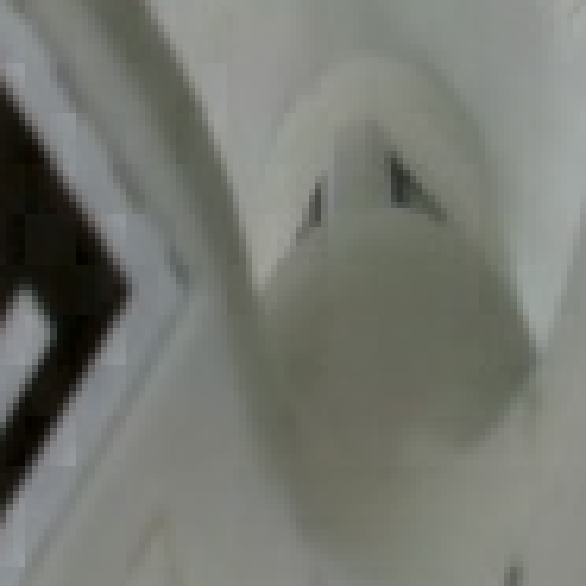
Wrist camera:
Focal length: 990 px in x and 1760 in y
What's the distance from my viewpoint to the spot at column 185, row 15? Measure in millimeters. Just the number.

170

Work out how far the spot at column 103, row 507 is from the spot at column 217, row 488. Measure in millimeters. Just the number.

8

Tell me how far into the scene the spot at column 91, row 47 sits, measured from the camera. Measure in millimeters. Just the number.

62

How far away from the viewer does the spot at column 34, row 261 sit? Measure in millimeters. Just the number.

64

How far away from the viewer does the spot at column 217, row 488 sit? Measure in millimeters. Just the number.

66

Looking at this photo, what's the depth of the spot at column 59, row 229? Measure in millimeters. Just the number.

64

Can you tell how far the spot at column 248, row 507 is from the camera? Measure in millimeters. Just the number.

66

